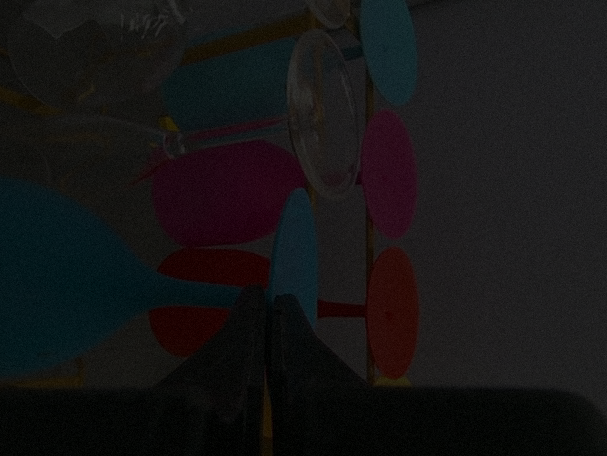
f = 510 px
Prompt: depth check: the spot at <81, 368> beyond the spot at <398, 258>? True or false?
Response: True.

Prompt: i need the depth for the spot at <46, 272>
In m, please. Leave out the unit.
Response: 0.159

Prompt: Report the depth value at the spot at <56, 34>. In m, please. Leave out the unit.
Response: 0.260

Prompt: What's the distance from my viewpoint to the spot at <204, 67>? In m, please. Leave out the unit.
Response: 0.341

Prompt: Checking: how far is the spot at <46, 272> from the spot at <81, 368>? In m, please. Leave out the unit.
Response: 0.362

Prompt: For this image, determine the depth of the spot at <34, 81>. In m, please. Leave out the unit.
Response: 0.280

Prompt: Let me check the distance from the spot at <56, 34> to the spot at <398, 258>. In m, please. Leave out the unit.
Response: 0.223

